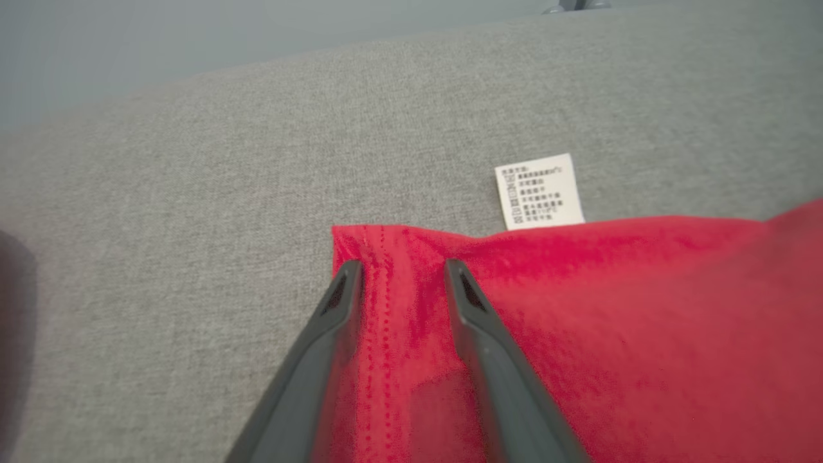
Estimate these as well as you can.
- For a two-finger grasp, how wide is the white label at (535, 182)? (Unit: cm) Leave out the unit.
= 2.7
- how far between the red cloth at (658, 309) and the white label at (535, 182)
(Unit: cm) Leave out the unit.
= 5.6
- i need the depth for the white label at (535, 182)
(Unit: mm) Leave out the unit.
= 115
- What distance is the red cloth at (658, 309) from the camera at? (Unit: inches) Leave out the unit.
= 3.5
